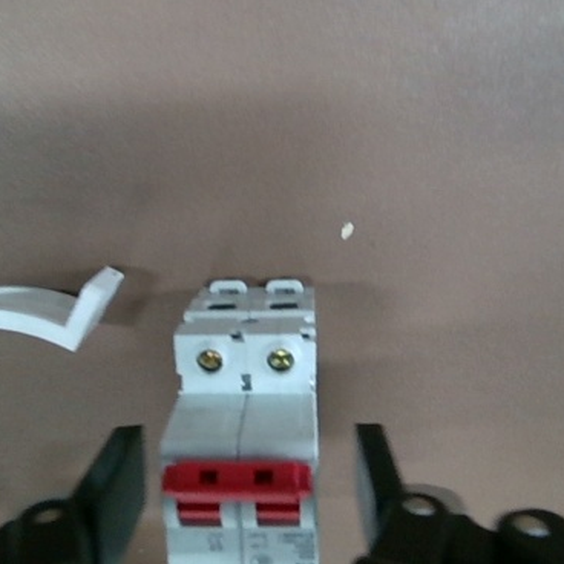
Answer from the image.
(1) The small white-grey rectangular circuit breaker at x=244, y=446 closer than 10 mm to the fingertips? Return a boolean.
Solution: false
